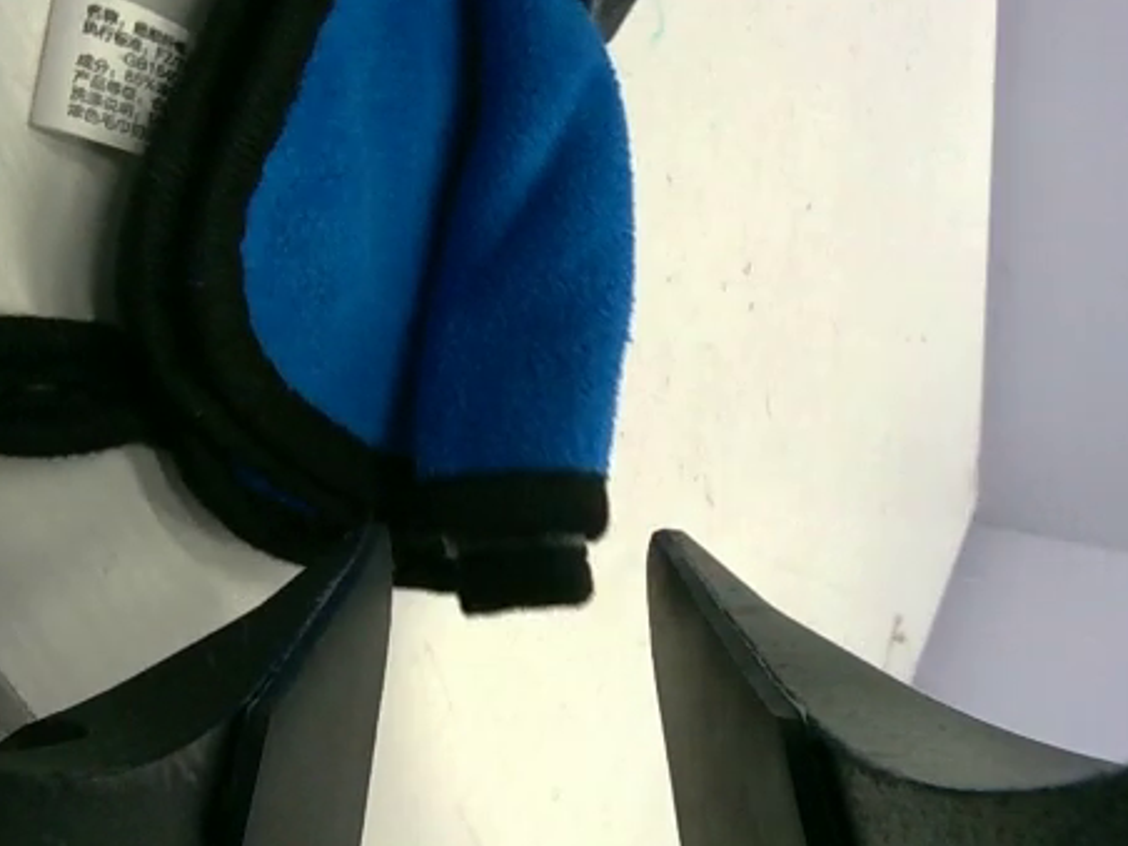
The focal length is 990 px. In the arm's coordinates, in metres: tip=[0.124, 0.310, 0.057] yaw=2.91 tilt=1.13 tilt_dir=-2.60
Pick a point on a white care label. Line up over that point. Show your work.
White care label: at (111, 58)
Spot straight below the gripper: (438, 539)
Offset right in the picture ≈ -0.031 m
Offset up in the picture ≈ 0.073 m
Picture right, in the arm's axes = (cos(yaw), sin(yaw)) = (cos(2.91), sin(2.91)) = (-0.973, 0.230)
Picture up, in the arm's axes = (-sin(yaw), cos(yaw)) = (-0.230, -0.973)
Move = offset right · picture right + offset up · picture up = -0.031 · (-0.973, 0.230) + 0.073 · (-0.230, -0.973) = (0.013, -0.078) m
Target = tip + move = (0.124, 0.310) + (0.013, -0.078) = (0.137, 0.232) m
Length of the move = √(0.013² + (-0.078)²) = 0.079 m
Lined up already (within 0.02 m)? 0.079 ≥ 0.02, so no
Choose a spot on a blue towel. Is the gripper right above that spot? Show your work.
Blue towel: at (375, 253)
Spot straight below the gripper: (438, 539)
Offset right in the picture ≈ 0.006 m (measured parallel to the ground, though from here the point appears left of the landing spot)
Offset up in the picture ≈ 0.046 m
Picture right, in the arm's axes = (cos(yaw), sin(yaw)) = (cos(2.91), sin(2.91)) = (-0.973, 0.230)
Picture up, in the arm's axes = (-sin(yaw), cos(yaw)) = (-0.230, -0.973)
Move = offset right · picture right + offset up · picture up = 0.006 · (-0.973, 0.230) + 0.046 · (-0.230, -0.973) = (-0.016, -0.043) m
Target = tip + move = (0.124, 0.310) + (-0.016, -0.043) = (0.108, 0.267) m
Length of the move = √((-0.016)² + (-0.043)²) = 0.046 m
Lined up (within 0.02 m)? 0.046 ≥ 0.02, so no
